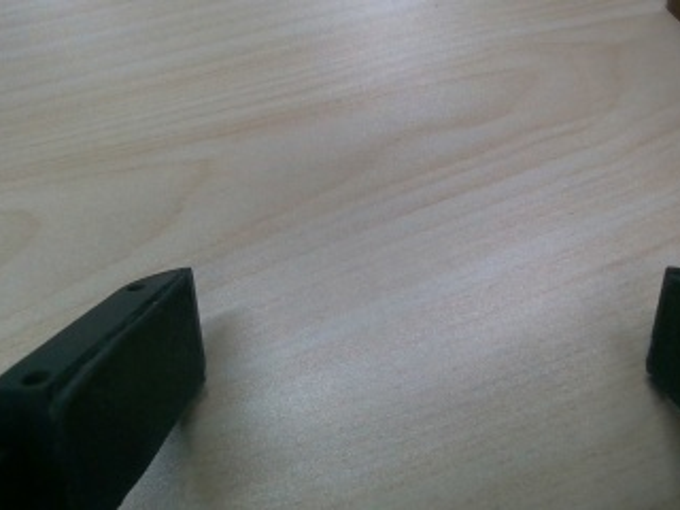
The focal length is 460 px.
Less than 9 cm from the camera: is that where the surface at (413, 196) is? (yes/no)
No.

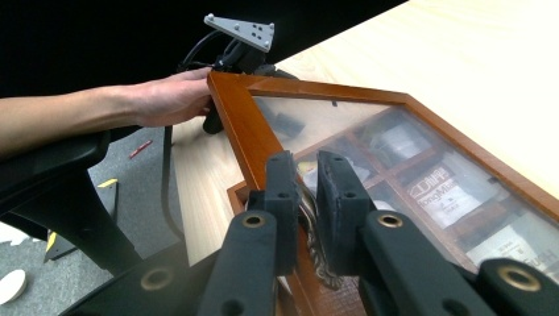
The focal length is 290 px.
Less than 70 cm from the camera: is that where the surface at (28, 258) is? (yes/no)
No.

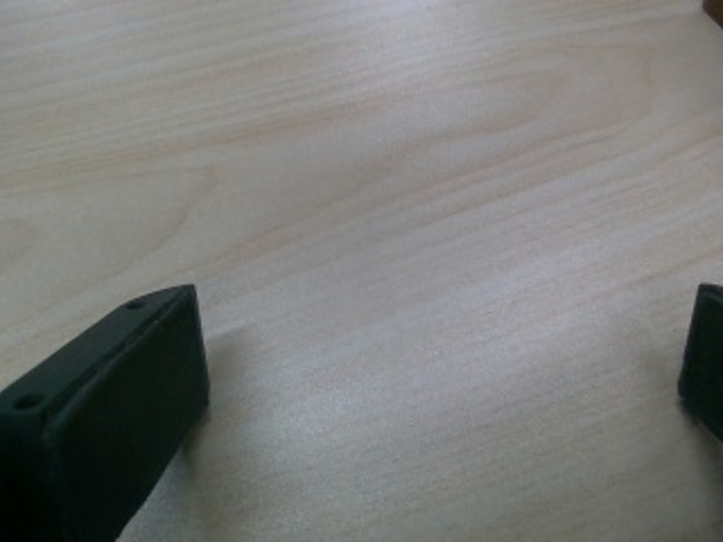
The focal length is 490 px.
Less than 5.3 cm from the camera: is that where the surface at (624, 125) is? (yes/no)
No.

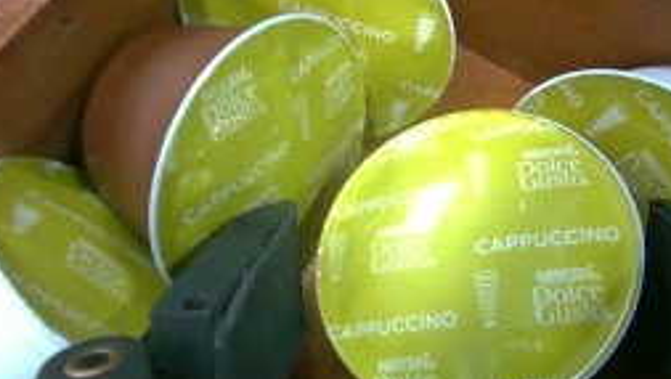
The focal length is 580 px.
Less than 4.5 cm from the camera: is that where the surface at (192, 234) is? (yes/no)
No.

